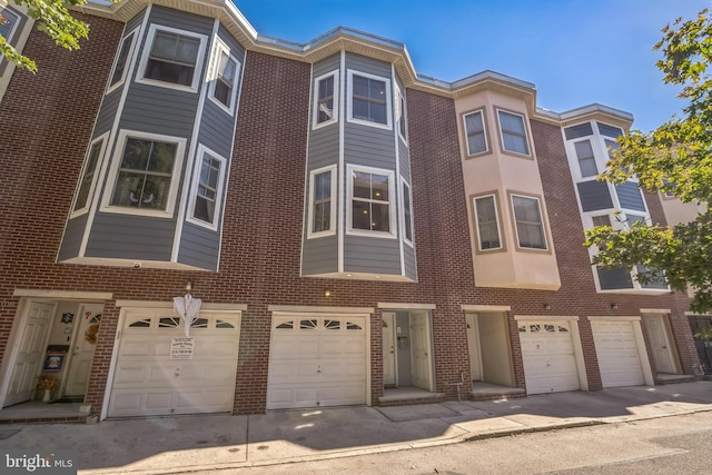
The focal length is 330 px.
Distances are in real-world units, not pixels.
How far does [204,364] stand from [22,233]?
5088mm

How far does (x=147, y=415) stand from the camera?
7559 mm

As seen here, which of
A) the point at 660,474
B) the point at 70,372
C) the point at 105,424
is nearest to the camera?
the point at 660,474

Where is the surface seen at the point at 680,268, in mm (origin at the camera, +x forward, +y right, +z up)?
(5570, 5535, -532)

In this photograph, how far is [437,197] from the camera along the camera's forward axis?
1150 centimetres

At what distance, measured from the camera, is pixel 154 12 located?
9148 mm

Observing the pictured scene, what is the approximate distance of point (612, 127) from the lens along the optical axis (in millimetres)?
14680

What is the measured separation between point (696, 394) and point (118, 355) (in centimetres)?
1727

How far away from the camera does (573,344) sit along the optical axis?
11930 mm

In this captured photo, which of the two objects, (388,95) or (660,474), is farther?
(388,95)

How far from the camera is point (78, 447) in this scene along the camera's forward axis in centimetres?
589

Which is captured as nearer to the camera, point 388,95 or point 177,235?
point 177,235

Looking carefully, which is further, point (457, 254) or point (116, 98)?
point (457, 254)

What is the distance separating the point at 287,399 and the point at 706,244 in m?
9.22

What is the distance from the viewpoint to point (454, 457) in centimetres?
597

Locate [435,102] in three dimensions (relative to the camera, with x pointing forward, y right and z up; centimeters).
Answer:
(1282, 312, 529)

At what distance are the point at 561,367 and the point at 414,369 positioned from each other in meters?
5.34

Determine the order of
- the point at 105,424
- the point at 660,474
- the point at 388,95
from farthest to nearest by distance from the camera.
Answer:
the point at 388,95, the point at 105,424, the point at 660,474

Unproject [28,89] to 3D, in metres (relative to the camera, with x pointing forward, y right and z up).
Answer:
(8.45, -8.49, 3.83)

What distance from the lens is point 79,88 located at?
8.93 metres

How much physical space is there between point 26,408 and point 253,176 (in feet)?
24.1

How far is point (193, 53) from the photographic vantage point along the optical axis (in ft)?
30.1

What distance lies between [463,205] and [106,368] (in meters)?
11.3
